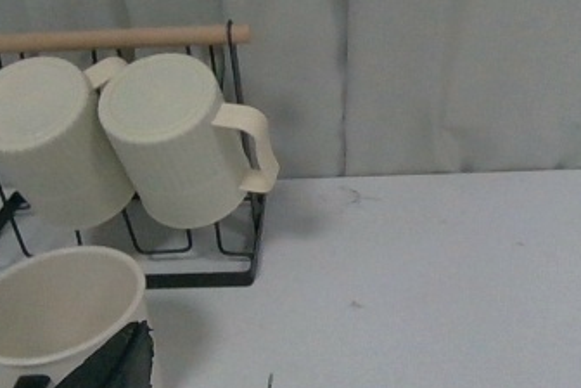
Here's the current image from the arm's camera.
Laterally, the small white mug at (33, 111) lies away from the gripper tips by 7.8 in to the left.
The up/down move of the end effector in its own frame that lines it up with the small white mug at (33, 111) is 4.2 in down.
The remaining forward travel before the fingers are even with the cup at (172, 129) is 11.3 in.
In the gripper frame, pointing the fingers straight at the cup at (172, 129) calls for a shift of 4.4 in to the left and 4.4 in down.
